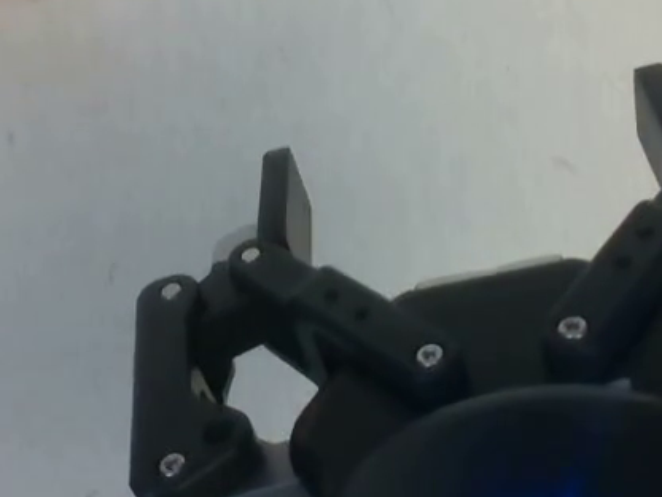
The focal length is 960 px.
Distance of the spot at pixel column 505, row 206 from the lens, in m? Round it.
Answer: 0.49
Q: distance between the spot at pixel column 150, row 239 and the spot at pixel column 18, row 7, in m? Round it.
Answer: 0.13
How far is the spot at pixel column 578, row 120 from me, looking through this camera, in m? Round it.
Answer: 0.46
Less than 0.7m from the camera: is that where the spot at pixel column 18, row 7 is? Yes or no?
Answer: yes
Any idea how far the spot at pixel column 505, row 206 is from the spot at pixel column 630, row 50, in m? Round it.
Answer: 0.10
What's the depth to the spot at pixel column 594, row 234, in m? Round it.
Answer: 0.50
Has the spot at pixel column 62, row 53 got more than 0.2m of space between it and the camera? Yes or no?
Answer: yes
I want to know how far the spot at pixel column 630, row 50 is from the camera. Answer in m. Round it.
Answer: 0.44
